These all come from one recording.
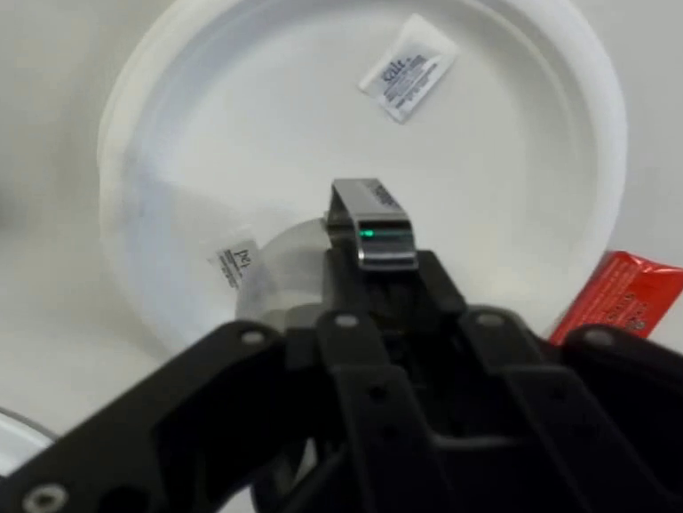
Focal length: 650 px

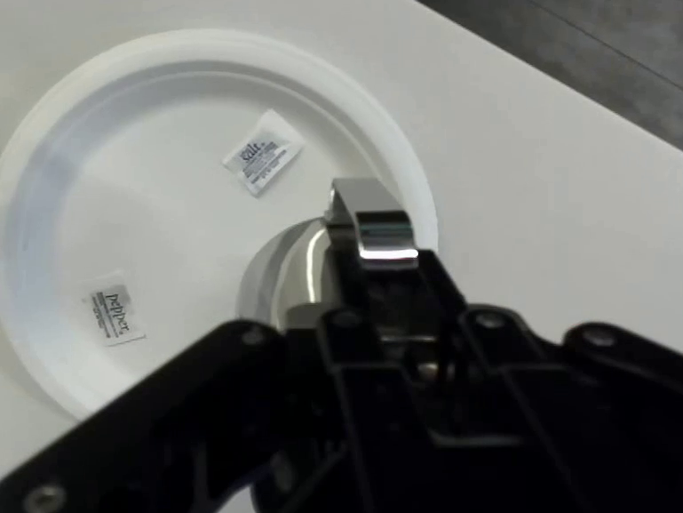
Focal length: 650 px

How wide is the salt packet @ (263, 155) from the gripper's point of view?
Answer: 24 mm, roughly.
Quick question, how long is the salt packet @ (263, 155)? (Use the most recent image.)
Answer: I'd guess 38 mm.
